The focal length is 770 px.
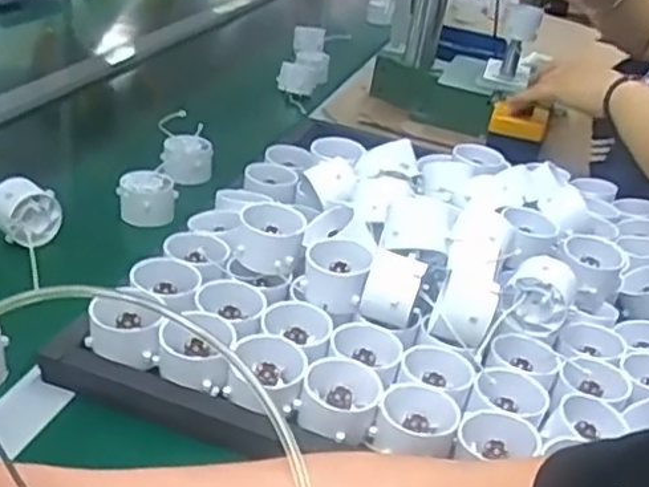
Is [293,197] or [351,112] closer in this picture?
[293,197]

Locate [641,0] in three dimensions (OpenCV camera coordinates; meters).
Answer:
(0.434, -0.325, 1.120)

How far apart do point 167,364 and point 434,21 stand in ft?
2.540

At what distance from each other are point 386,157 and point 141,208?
0.231m

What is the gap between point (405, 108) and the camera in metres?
1.083

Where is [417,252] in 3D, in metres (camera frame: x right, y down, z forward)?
(0.066, 0.008, 0.554)

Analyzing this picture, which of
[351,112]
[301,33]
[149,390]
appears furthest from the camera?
[301,33]

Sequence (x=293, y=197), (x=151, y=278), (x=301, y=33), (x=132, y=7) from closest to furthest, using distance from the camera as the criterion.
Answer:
(x=151, y=278) → (x=293, y=197) → (x=301, y=33) → (x=132, y=7)

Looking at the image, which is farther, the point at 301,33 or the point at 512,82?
the point at 301,33

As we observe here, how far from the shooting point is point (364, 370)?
497 mm

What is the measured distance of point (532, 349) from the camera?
0.557 meters

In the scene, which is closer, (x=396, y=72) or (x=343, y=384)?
(x=343, y=384)

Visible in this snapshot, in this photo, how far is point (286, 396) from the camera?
483 mm

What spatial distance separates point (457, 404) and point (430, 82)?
0.635 metres

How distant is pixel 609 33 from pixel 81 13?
1.305 m

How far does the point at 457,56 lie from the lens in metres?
1.165

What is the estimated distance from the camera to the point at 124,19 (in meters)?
2.079

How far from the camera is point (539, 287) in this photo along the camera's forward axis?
0.565m

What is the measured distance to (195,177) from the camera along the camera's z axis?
835 millimetres

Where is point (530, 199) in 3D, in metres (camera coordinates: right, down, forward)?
(0.183, -0.037, 0.703)

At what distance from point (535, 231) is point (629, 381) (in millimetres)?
160

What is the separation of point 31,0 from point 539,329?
124.7 cm

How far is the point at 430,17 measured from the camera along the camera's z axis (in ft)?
3.687
